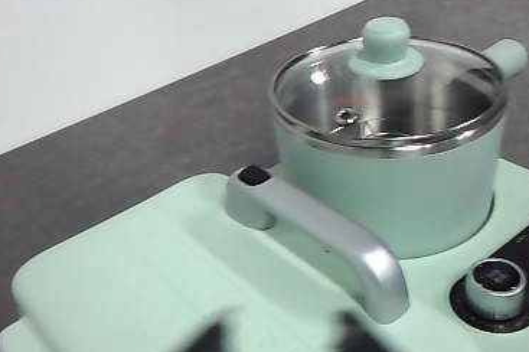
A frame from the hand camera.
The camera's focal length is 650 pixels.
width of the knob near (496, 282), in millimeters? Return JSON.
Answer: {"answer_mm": 32}
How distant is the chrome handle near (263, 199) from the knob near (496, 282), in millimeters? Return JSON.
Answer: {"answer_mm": 143}
